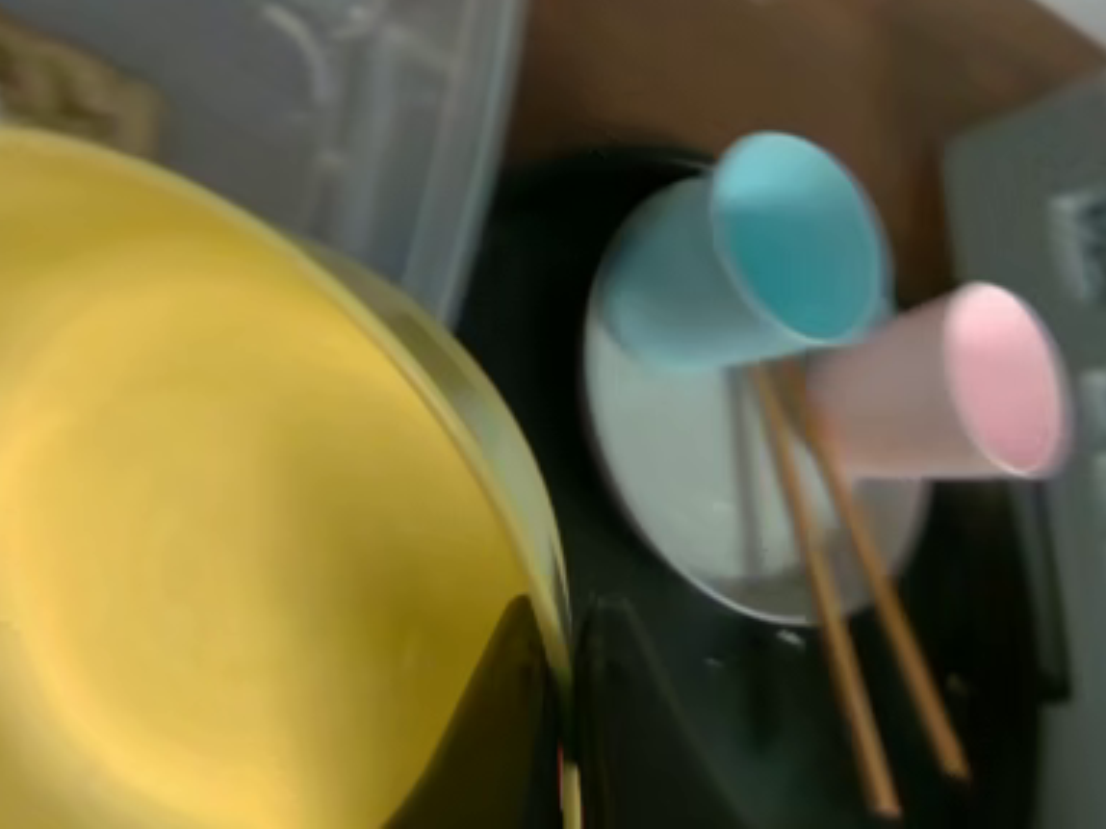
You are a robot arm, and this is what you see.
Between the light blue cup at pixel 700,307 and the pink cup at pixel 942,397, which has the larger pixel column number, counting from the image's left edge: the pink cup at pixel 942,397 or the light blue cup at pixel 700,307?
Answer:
the pink cup
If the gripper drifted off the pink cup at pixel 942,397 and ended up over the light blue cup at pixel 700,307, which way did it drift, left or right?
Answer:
left
